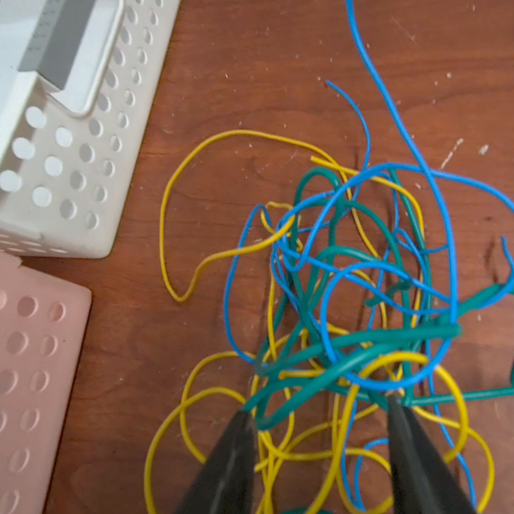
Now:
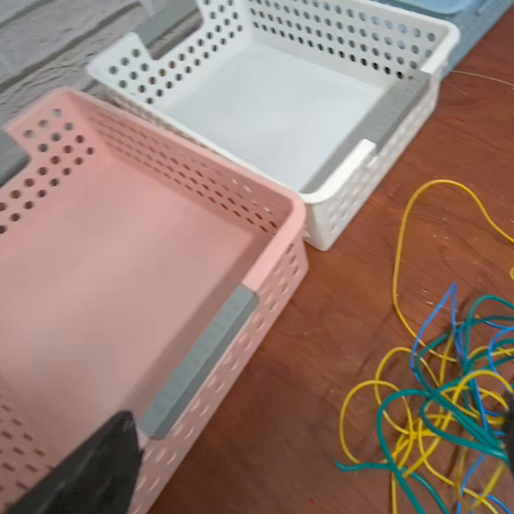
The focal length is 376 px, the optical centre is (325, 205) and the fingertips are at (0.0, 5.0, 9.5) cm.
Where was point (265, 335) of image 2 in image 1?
[61, 419]
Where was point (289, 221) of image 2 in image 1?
out of view
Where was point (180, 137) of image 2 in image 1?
out of view
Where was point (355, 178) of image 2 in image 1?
[70, 140]
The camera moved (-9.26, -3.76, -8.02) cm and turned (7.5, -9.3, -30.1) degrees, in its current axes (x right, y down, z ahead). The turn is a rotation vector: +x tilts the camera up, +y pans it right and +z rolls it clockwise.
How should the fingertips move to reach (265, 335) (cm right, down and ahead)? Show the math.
Same point in image 1: (61, 419)
Lens distortion: small
With the camera's turn undone = (61, 419) rotated by (-7.5, 9.3, 30.1) degrees = (54, 315)
Disparity in x = 54 - 265 = -211 px
Pixels from centre = 54 - 325 = -271 px
Depth = (focal length · move right - pixels from centre · move ahead) / disparity = (376 · (-9.26) - (-271) · (-8.02)) / (-211) = (-3481.76 - 2173.42) / (-211) = -5655.18 / (-211) = 26.8 cm
Right of the camera ≈ -4.3 cm
Down from the camera ≈ 8.6 cm
From the fingertips = (right, down, depth) - fingertips = (-4.3, 8.6, 26.8) - (0.0, 5.0, 9.5) = (-4.3, 3.6, 17.3) cm
Between the fingers? no
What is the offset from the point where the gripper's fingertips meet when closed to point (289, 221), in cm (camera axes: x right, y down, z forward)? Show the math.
Same point in image 1: out of view, so can't triangulate
Depth by eye ≈ 23.3 cm
Right of the camera = (x - centre x) · depth / focal length = (289 - 325) · 23.3 / 376 = -2.2 cm
Down from the camera = (y - centre y) · depth / focal length = (221 - 205) · 23.3 / 376 = 1.0 cm
From the fingertips = (right, down, depth) - fingertips = (-2.2, 1.0, 23.3) - (0.0, 5.0, 9.5) = (-2.2, -4.0, 13.8) cm
Between the fingers? no
